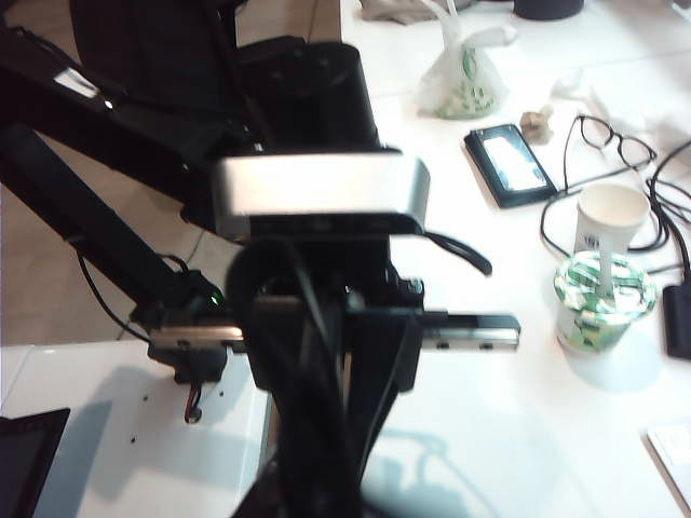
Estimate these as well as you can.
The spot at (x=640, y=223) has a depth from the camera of 54.2 centimeters.
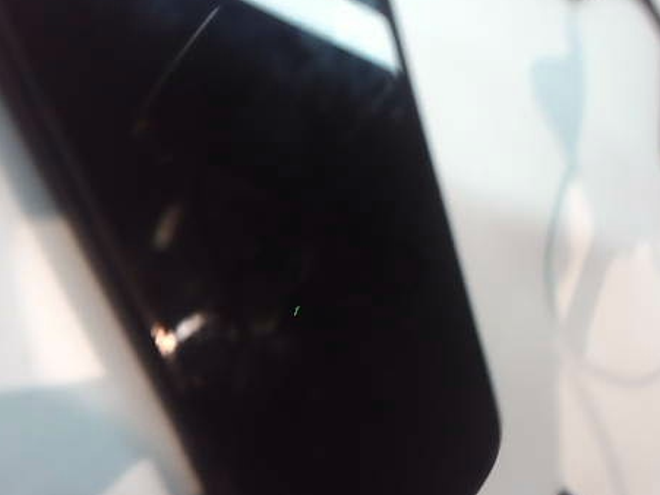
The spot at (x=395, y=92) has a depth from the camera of 14.4 centimeters.
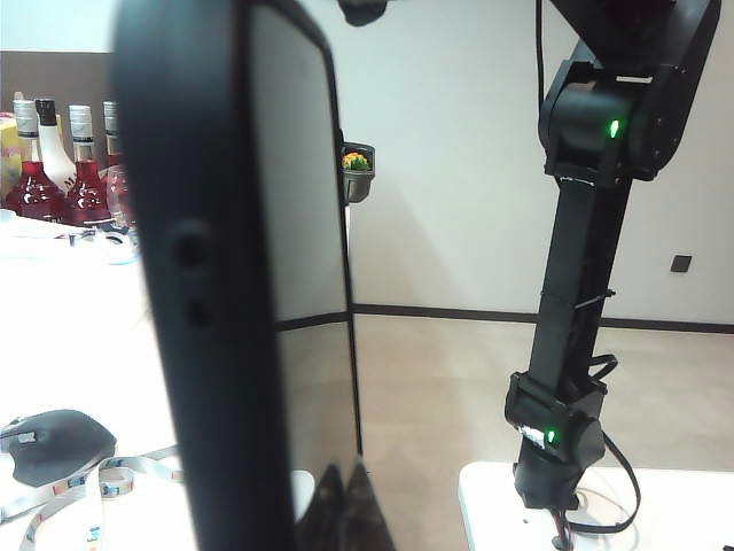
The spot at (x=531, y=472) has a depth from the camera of 50.0 centimeters.
